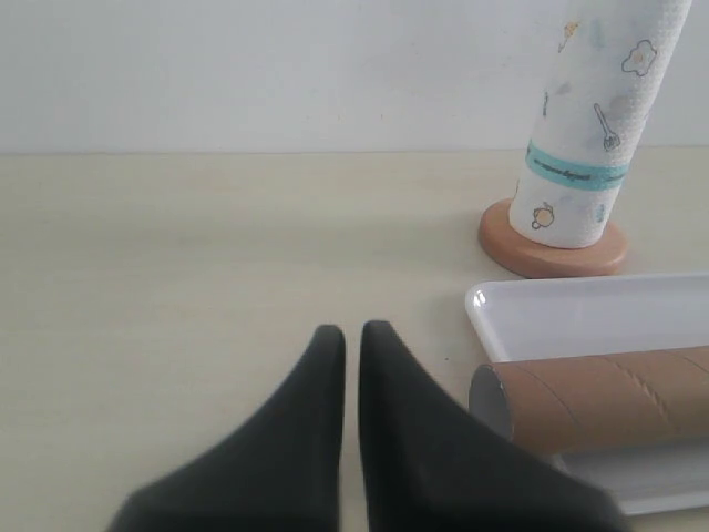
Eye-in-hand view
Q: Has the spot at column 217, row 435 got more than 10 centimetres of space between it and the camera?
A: Yes
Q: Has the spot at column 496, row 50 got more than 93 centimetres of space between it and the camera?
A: No
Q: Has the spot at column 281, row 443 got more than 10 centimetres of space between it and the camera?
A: No
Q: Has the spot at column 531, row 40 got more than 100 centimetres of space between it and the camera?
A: No
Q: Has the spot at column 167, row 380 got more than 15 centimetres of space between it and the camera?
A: Yes
